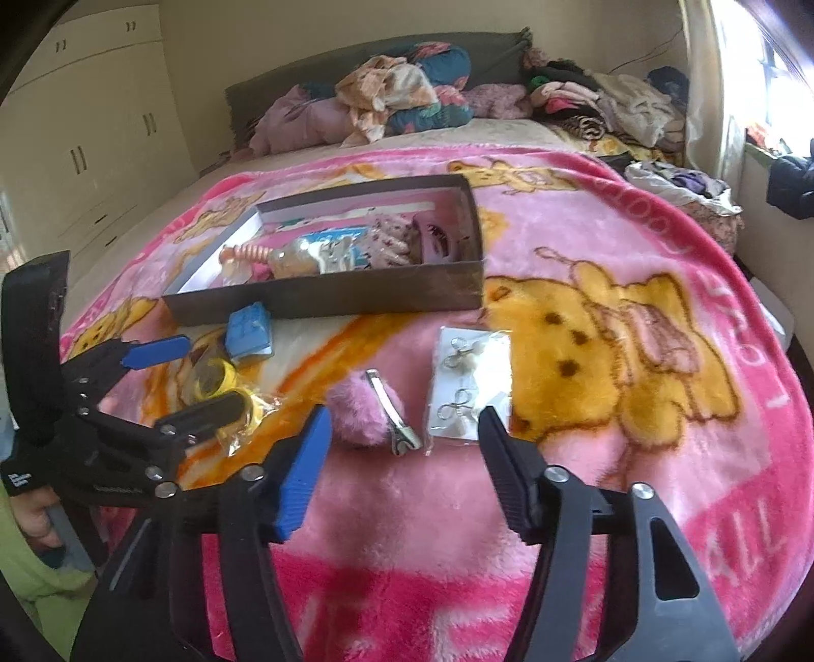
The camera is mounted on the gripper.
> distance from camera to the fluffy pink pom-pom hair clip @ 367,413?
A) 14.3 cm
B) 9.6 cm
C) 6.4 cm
A
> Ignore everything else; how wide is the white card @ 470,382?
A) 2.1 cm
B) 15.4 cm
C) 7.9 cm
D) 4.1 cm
D
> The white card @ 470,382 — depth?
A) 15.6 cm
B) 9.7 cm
A
